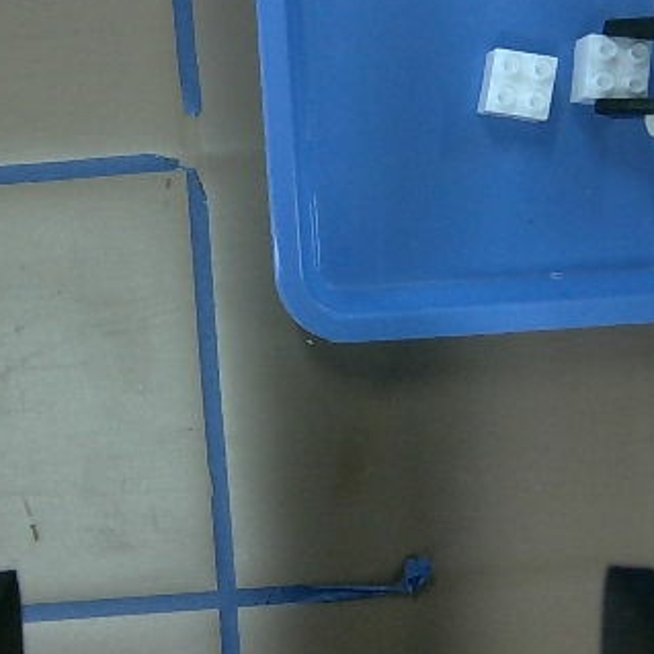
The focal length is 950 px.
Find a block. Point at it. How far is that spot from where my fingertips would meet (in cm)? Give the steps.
Where the fingertips would meet: at (316, 577), depth ≈ 16.0 cm
Block: at (517, 80), depth ≈ 47.9 cm
Ahead = object depth - fingertip depth = 47.9 - 16.0 = 31.9 cm
Right of the fingertips ≈ 12.5 cm
Down from the fingertips ≈ -13.5 cm
Total distance = sqrt(ahead^2 + right^2 + down^2) = sqrt(31.9^2 + 12.5^2 + (-13.5)^2) = 36.8 cm
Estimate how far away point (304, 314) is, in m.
0.477
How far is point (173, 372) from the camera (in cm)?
51.2
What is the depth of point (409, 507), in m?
0.514
